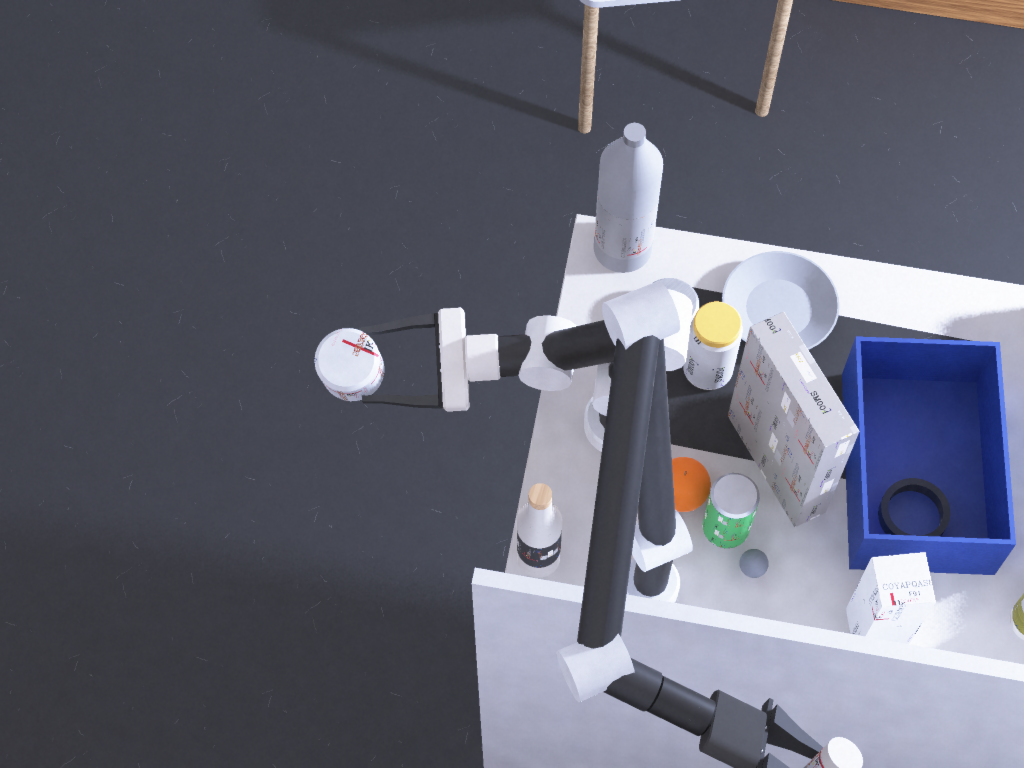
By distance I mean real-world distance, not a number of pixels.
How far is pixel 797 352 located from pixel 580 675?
0.607 metres

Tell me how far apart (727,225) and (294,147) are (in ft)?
3.024

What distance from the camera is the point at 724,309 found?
253.3 centimetres

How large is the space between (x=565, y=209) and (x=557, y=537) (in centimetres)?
148.0

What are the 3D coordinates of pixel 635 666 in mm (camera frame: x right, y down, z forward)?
(134, 307, 1984)

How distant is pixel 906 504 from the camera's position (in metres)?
2.562

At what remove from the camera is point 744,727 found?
2002 millimetres

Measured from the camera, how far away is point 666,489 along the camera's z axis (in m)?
2.226

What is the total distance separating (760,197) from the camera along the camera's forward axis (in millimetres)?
3792

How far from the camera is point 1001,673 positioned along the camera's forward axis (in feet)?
6.875

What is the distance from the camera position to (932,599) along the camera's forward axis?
7.519 feet

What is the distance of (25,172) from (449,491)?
115.1 centimetres

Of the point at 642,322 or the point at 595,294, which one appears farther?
the point at 595,294

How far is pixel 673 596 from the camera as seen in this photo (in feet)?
8.114

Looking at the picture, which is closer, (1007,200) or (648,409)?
(648,409)

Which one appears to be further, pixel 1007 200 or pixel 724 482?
pixel 1007 200

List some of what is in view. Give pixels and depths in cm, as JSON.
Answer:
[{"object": "jar", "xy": [349, 364], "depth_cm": 251.7}]

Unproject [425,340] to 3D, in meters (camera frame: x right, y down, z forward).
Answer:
(-0.173, -0.087, 3.650)
